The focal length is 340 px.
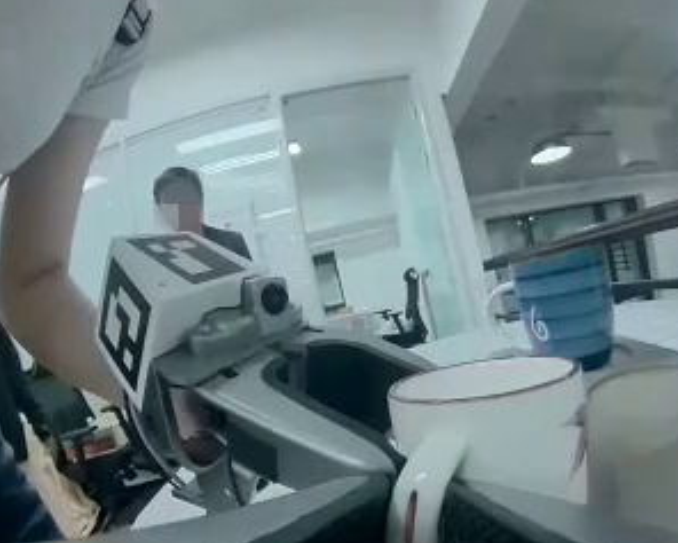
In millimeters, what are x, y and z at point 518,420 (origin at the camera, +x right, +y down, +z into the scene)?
(52, 44, 87)

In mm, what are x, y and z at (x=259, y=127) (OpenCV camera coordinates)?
(-538, -949, 2274)

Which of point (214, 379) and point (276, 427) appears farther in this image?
point (214, 379)

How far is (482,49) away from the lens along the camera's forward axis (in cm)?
156.8

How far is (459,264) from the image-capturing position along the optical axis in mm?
2009

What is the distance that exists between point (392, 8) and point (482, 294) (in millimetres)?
2159

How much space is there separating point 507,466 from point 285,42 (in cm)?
281.5

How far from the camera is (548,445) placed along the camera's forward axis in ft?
0.28

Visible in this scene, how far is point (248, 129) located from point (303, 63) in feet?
1.94

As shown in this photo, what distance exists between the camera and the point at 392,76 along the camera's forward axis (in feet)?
7.24

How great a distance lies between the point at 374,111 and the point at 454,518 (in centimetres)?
252.7

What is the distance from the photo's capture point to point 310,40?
7.498ft

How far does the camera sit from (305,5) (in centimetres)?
228.0

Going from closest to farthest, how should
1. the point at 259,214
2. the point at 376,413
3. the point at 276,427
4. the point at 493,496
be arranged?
the point at 493,496, the point at 276,427, the point at 376,413, the point at 259,214

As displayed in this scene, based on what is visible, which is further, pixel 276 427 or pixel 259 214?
pixel 259 214

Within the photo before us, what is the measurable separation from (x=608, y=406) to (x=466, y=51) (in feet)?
6.37

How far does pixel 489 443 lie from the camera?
0.09 meters

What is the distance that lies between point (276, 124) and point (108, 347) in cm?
235.2

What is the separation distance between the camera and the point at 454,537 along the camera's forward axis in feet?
0.25

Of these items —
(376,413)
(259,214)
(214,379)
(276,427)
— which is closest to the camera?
(276,427)

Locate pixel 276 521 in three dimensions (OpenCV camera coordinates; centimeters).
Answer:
(-1.8, 6.1, 7.4)

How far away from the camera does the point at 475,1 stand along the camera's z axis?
4.272ft

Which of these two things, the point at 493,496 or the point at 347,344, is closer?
the point at 493,496
